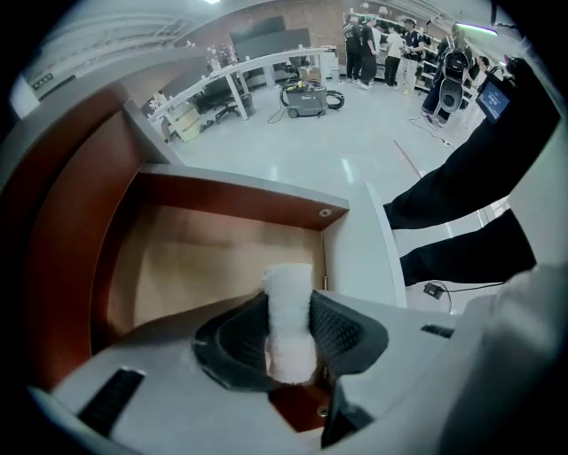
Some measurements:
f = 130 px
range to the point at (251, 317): 0.075 m
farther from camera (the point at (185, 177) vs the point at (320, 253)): the point at (320, 253)
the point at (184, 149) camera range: 1.803 m
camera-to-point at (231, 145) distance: 1.395 m
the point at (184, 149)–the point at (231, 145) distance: 1.220 m
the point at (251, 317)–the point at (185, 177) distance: 0.120 m
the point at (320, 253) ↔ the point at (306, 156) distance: 1.054 m
